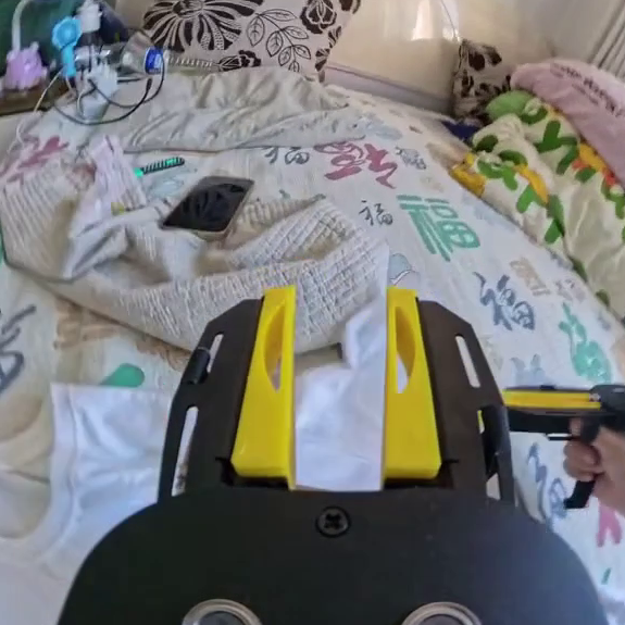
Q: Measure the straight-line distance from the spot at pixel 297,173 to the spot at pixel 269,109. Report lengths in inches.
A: 6.9 inches
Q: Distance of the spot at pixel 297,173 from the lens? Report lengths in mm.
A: 490 millimetres
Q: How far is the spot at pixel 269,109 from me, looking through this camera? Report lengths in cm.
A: 51.8 centimetres
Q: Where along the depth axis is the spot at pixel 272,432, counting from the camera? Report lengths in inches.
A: 2.8 inches
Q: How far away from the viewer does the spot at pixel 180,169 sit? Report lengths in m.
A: 0.432 metres
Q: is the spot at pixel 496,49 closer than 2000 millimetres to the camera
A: yes
